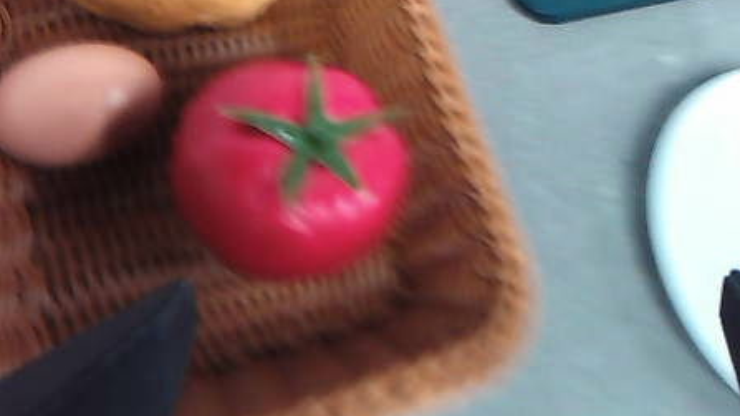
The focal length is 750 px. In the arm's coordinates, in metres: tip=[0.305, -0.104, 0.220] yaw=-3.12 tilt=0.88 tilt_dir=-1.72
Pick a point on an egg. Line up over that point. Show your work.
Egg: at (68, 105)
Going straight down, the gripper lands at: (377, 410)
Offset right in the picture: about -0.114 m
Offset up in the picture: about 0.098 m
Picture right, in the arm's axes = (cos(yaw), sin(yaw)) = (cos(-3.12), sin(-3.12)) = (-1.000, -0.022)
Picture up, in the arm's axes = (-sin(yaw), cos(yaw)) = (0.022, -1.000)
Move = offset right * picture right + offset up * picture up = -0.114 * (-1.000, -0.022) + 0.098 * (0.022, -1.000) = (0.116, -0.095) m
Goal = tip + move = (0.305, -0.104) + (0.116, -0.095) = (0.421, -0.199) m
Length of the move = sqrt(0.116^2 + (-0.095)^2) = 0.150 m
Lined up before moving (within 0.02 m)? 0.150 >= 0.02, so no
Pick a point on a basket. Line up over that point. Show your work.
Basket: at (307, 363)
Going straight down, the gripper lands at: (377, 410)
Offset right in the picture: about -0.023 m
Offset up in the picture: about 0.019 m
Picture right, in the arm's axes = (cos(yaw), sin(yaw)) = (cos(-3.12), sin(-3.12)) = (-1.000, -0.022)
Picture up, in the arm's axes = (-sin(yaw), cos(yaw)) = (0.022, -1.000)
Move = offset right * picture right + offset up * picture up = -0.023 * (-1.000, -0.022) + 0.019 * (0.022, -1.000) = (0.023, -0.018) m
Goal = tip + move = (0.305, -0.104) + (0.023, -0.018) = (0.328, -0.122) m
Length of the move = sqrt(0.023^2 + (-0.018)^2) = 0.029 m
Lined up before moving (within 0.02 m)? 0.029 >= 0.02, so no
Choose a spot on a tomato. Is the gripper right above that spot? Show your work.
Tomato: at (288, 164)
Going straight down, the gripper lands at: (377, 410)
Offset right in the picture: about -0.035 m
Offset up in the picture: about 0.071 m
Picture right, in the arm's axes = (cos(yaw), sin(yaw)) = (cos(-3.12), sin(-3.12)) = (-1.000, -0.022)
Picture up, in the arm's axes = (-sin(yaw), cos(yaw)) = (0.022, -1.000)
Move = offset right * picture right + offset up * picture up = -0.035 * (-1.000, -0.022) + 0.071 * (0.022, -1.000) = (0.037, -0.070) m
Goal = tip + move = (0.305, -0.104) + (0.037, -0.070) = (0.342, -0.174) m
Length of the move = sqrt(0.037^2 + (-0.070)^2) = 0.079 m
Lined up (within 0.02 m)? 0.079 >= 0.02, so no
